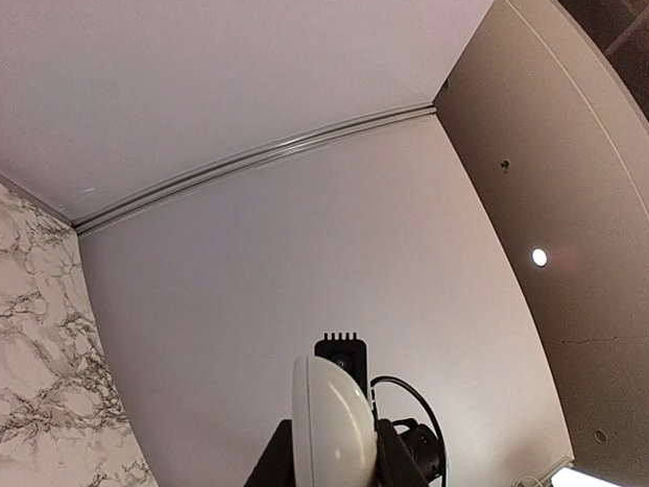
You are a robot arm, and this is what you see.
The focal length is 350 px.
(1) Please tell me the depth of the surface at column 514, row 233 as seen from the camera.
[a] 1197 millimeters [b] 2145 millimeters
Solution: [b] 2145 millimeters
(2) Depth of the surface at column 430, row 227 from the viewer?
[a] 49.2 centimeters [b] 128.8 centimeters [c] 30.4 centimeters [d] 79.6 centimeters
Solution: [d] 79.6 centimeters
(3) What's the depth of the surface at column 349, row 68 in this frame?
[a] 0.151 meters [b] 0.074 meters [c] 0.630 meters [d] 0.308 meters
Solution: [c] 0.630 meters
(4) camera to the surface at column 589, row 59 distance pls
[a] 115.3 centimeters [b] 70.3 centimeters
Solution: [a] 115.3 centimeters
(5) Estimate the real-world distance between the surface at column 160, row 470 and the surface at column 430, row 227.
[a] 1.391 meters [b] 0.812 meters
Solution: [b] 0.812 meters
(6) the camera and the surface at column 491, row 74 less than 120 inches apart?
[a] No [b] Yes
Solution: [b] Yes
